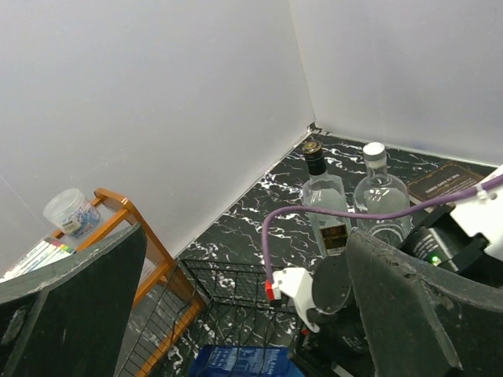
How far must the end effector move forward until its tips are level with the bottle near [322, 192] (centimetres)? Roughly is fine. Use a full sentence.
The along-axis distance from the fingertips to the bottle near [322, 192] works out to 26 centimetres.
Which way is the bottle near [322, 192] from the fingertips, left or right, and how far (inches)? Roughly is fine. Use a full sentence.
The left-right offset of the bottle near [322, 192] with respect to the end effector is 5 inches to the right.
